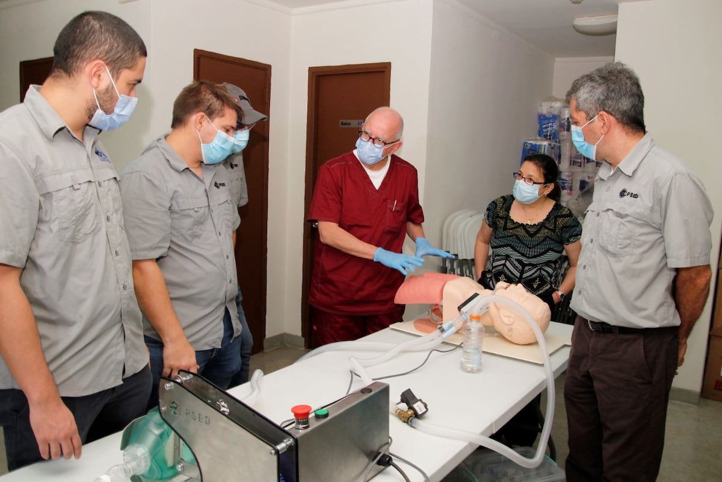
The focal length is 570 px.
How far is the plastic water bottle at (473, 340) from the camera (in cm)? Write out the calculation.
Edges: (474, 315), (470, 373)
Actual span ≈ 18.4 cm
Apparent span = sqrt((474 - 470)^2 + (373 - 315)^2) = 58 px
Depth = focal length * actual span / apparent span = 570 * 18.4 / 58 = 180.8 cm
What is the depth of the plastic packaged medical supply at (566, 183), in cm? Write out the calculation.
Edges: (565, 167), (565, 204)
Actual span ≈ 30.8 cm
Apparent span = 204 - 167 = 37 px
Depth = focal length * actual span / apparent span = 570 * 30.8 / 37 = 474.5 cm
